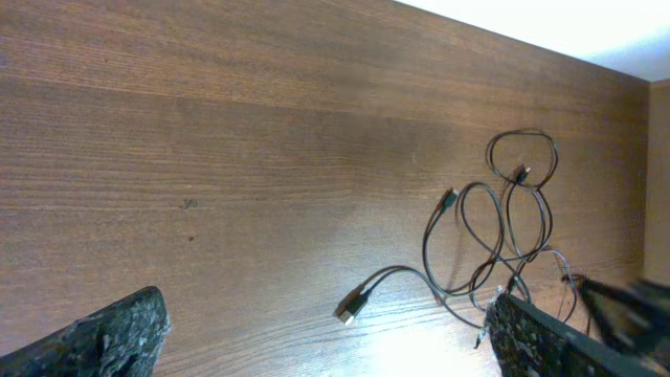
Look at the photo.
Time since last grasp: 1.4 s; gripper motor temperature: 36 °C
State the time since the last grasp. 1.4 s
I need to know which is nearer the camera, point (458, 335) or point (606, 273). point (458, 335)
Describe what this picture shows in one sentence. Tangled dark cables with plugs lie on the right side of a brown wooden surface, with dark gripper fingers visible at the bottom edge.
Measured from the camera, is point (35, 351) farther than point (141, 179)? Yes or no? no
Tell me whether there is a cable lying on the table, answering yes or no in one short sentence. Yes, there is a cable lying on the table.
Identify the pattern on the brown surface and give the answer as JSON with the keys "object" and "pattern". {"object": "brown surface", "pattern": "wood grain"}
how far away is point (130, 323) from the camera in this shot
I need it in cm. 7.7
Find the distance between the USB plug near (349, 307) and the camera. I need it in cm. 40.6
